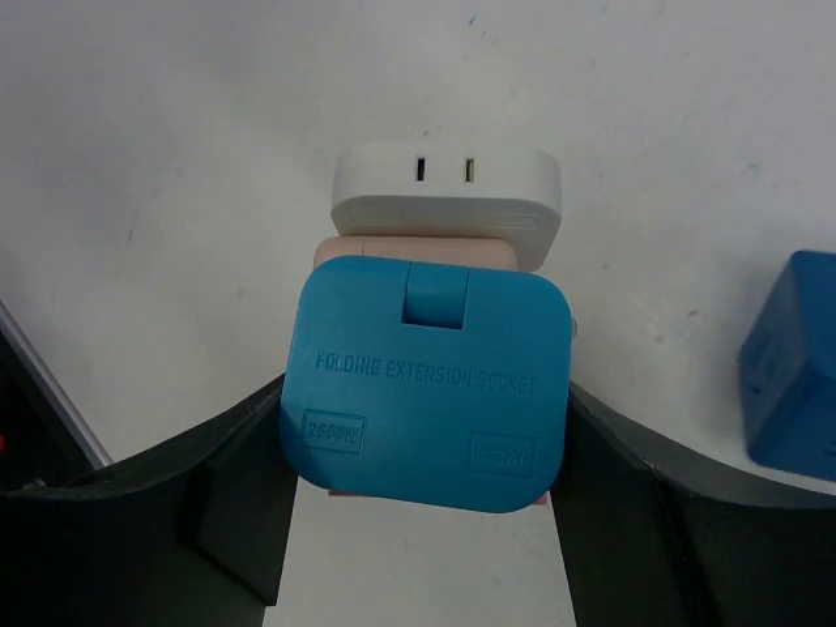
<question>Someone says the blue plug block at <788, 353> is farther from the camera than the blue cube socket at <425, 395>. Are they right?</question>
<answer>yes</answer>
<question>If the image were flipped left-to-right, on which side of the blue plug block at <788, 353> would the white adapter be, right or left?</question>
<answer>right</answer>
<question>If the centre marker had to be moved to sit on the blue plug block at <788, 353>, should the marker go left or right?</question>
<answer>right</answer>
